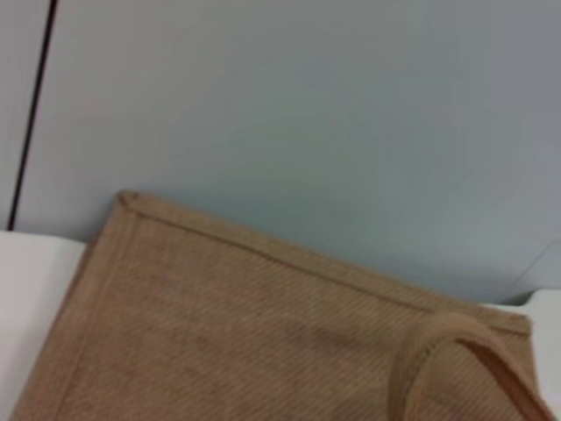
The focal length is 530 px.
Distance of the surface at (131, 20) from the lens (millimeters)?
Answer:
About 215 millimeters.
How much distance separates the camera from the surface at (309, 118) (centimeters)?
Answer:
About 24.9 centimeters.
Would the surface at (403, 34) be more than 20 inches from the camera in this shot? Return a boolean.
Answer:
False
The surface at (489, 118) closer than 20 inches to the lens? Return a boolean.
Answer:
True
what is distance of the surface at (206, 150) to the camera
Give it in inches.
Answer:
About 9.9 inches.
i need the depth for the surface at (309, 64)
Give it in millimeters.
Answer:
About 235 millimeters.
